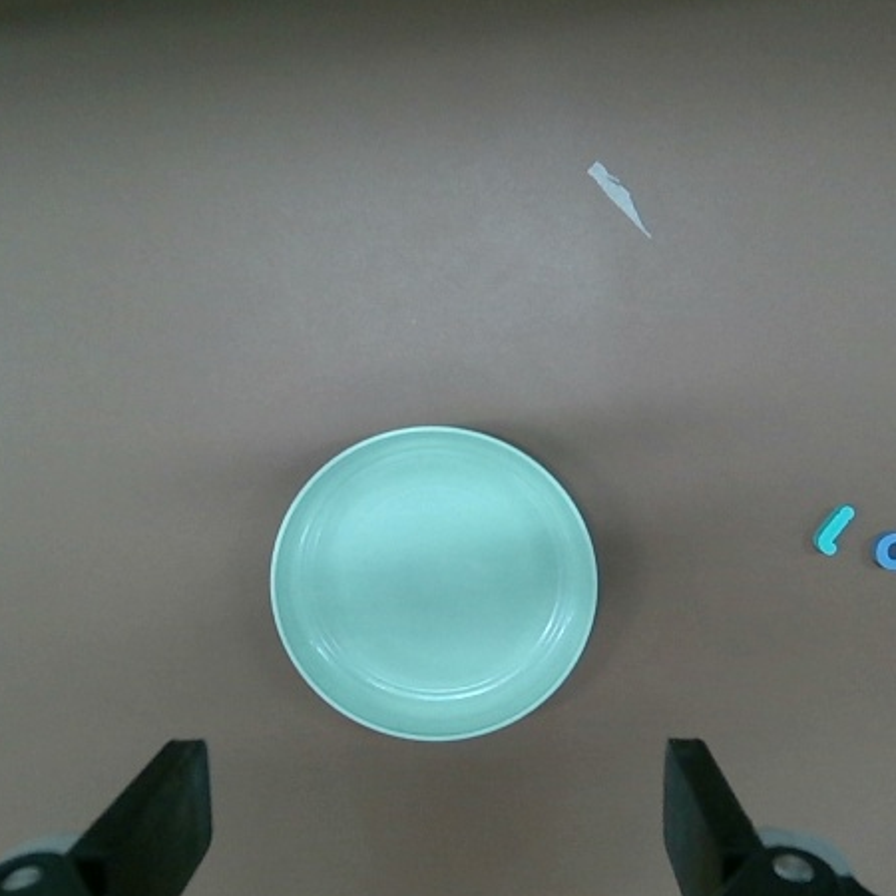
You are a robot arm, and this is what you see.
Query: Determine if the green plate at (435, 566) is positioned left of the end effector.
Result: Yes
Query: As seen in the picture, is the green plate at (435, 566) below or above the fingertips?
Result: Above
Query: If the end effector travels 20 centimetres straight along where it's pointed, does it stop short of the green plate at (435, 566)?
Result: Yes
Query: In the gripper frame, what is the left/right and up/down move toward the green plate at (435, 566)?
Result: Left 2.3 centimetres / down 3.0 centimetres
